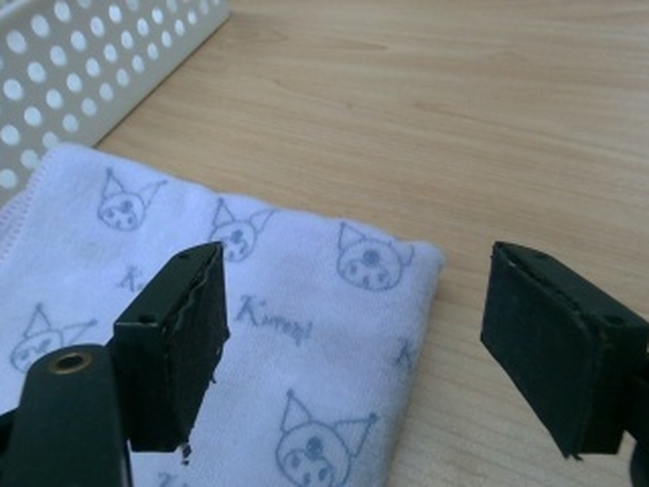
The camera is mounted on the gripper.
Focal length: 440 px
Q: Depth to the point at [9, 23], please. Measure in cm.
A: 19.3 centimetres
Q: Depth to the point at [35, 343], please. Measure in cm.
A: 15.3 centimetres
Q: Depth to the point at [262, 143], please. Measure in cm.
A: 23.9 centimetres
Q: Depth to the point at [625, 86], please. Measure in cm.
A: 23.1 centimetres
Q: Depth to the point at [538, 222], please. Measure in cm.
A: 18.4 centimetres
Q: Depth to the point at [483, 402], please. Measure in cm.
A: 14.3 centimetres
